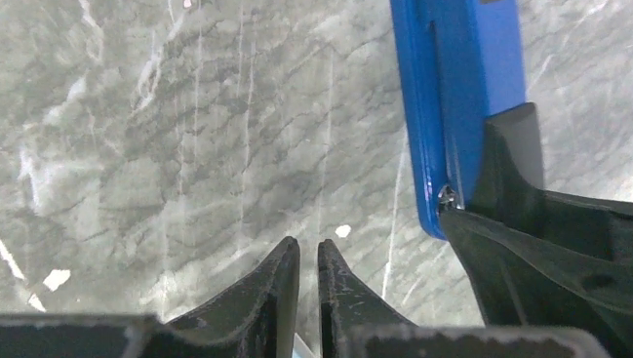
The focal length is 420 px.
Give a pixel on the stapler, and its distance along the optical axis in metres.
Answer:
[463,75], 0.159 metres

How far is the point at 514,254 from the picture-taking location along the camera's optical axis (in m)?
0.14

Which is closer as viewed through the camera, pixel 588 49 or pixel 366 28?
pixel 366 28

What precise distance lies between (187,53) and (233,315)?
10.2 centimetres

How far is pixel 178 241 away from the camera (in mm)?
161

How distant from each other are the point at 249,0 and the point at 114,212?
8.9 centimetres

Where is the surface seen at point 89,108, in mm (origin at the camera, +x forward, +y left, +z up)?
(139, 74, 23)

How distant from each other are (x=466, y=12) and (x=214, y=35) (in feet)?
0.29

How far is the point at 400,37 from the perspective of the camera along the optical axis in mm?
177

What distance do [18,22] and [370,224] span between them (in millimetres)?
149

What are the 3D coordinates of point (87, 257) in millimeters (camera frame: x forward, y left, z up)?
(149, 81, -28)

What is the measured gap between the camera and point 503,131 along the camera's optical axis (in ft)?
0.50

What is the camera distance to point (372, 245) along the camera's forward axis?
19.9 cm

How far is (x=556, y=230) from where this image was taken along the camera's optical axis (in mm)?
164

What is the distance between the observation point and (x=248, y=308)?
0.08m

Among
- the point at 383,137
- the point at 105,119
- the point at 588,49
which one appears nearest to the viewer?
the point at 105,119

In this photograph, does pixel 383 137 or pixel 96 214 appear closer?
pixel 96 214

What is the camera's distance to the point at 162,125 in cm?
15.0
